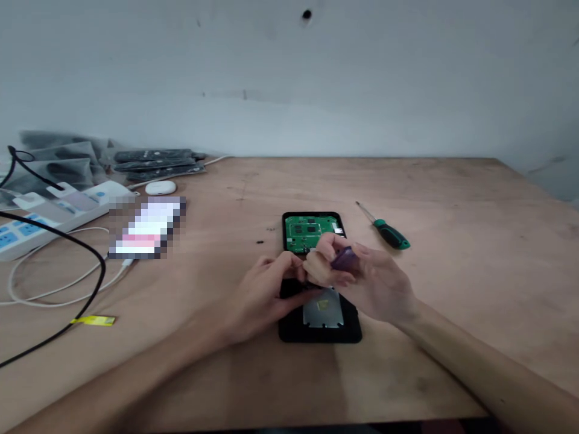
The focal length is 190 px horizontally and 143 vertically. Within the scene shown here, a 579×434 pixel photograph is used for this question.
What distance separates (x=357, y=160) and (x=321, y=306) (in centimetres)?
48.6

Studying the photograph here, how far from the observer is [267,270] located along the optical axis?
22.2 centimetres

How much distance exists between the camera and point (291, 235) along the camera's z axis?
1.126 feet

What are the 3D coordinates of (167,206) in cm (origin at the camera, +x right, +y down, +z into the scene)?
(-23.8, -2.6, 36.0)

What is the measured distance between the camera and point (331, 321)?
0.25 m

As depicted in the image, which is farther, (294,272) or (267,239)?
(267,239)

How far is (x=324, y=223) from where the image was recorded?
0.37 meters

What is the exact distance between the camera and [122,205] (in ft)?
1.18

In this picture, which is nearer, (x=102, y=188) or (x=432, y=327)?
(x=432, y=327)

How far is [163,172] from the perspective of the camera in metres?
0.42

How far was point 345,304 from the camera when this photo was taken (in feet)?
0.86

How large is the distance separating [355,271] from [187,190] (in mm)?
397

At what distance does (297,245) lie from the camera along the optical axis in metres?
0.33

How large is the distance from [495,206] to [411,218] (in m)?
0.21

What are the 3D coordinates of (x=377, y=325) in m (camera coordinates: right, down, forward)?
(0.119, 0.195, 0.259)

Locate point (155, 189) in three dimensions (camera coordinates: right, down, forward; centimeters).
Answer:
(-28.9, -7.8, 39.6)

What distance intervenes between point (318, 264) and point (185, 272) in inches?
8.48

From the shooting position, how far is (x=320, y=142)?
487 mm

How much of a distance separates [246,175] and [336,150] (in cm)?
25.5

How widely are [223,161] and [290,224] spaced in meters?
0.31
